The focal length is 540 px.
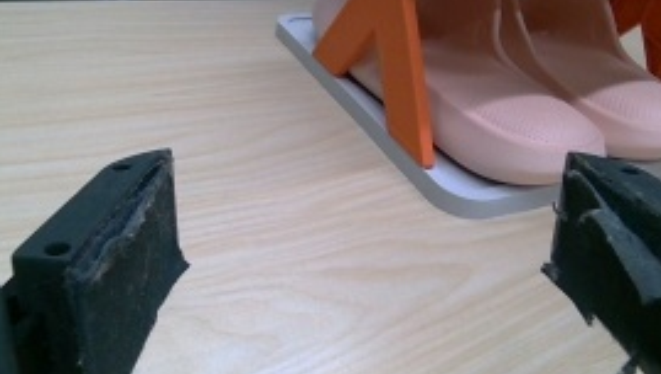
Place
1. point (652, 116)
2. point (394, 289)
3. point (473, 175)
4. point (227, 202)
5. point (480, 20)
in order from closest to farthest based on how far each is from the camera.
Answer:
point (394, 289) → point (227, 202) → point (473, 175) → point (652, 116) → point (480, 20)

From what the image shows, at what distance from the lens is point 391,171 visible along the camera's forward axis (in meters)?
0.296

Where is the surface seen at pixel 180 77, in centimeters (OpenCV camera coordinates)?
(-10.0, -7.3, 34.9)

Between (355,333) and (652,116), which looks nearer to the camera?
(355,333)

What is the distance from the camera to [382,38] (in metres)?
0.294

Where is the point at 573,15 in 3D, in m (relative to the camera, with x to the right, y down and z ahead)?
(0.176, -0.124, 0.380)

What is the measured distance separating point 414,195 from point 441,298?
70 millimetres

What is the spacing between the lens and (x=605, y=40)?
377 millimetres

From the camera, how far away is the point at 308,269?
0.747ft

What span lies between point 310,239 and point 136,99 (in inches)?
6.07

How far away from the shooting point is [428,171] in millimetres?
279

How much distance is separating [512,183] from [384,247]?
0.079 m

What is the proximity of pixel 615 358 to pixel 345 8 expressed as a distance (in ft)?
0.766

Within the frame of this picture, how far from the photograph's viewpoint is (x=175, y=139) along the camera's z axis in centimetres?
29.2

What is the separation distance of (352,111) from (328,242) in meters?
0.120

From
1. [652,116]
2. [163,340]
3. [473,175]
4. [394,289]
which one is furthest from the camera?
[652,116]

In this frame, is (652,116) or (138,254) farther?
(652,116)

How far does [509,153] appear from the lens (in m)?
0.266

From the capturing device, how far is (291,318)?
206 millimetres

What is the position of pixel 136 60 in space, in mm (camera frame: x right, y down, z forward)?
(-134, -88, 362)

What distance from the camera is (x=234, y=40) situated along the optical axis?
16.26 inches

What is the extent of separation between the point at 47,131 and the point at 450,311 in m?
0.223

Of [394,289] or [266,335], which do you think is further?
[394,289]
